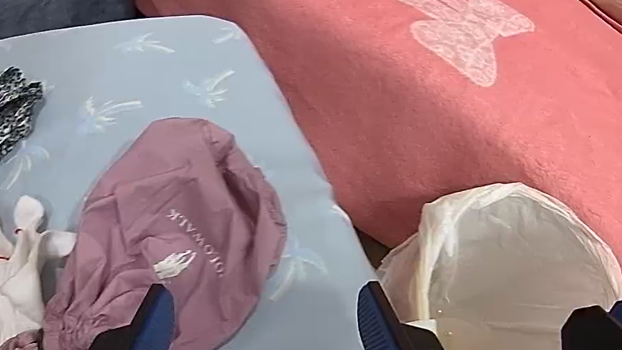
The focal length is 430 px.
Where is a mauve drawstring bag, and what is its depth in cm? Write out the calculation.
Pixel: (182, 242)
Opposite edges: (80, 218), (255, 307)
Span in the image = √((255 − 80)² + (307 − 218)²) = 196 px
True span ≈ 11.4 cm
Distance from the camera = focal length × true span ÷ span in the image = 430 × 11.4 ÷ 196 = 25.0 cm
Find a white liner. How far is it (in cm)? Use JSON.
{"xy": [508, 270], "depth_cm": 40.4}
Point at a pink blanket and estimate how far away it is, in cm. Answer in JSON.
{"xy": [432, 62], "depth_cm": 38.6}
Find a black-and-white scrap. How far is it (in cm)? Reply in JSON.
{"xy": [12, 114], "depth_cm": 29.4}
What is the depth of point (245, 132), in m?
0.342
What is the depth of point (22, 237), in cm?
22.8
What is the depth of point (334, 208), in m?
0.314
